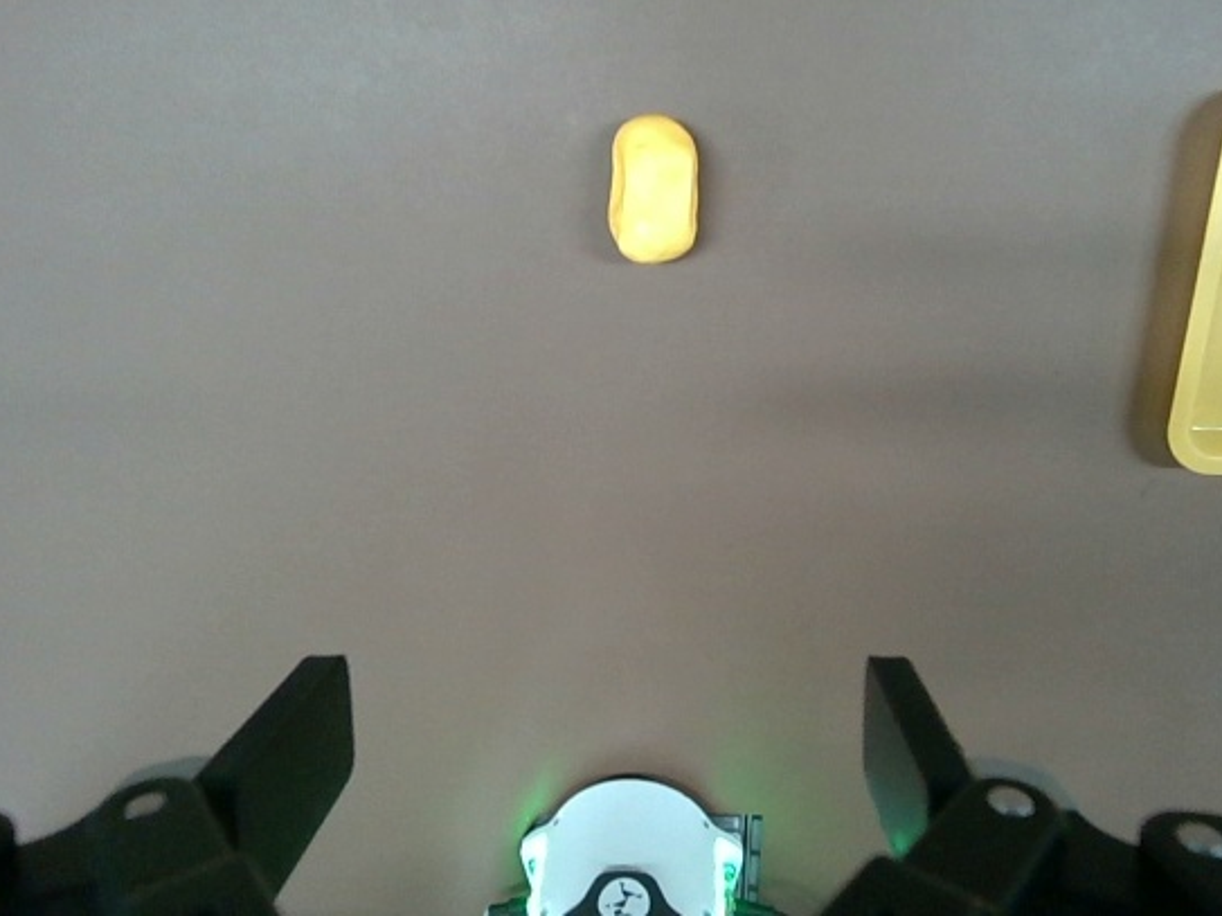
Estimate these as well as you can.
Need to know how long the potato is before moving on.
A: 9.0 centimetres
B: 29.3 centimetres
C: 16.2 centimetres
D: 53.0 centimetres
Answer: A: 9.0 centimetres
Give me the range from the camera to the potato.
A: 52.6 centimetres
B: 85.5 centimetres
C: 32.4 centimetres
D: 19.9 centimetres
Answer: A: 52.6 centimetres
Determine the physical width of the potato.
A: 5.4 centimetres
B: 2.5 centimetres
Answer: A: 5.4 centimetres
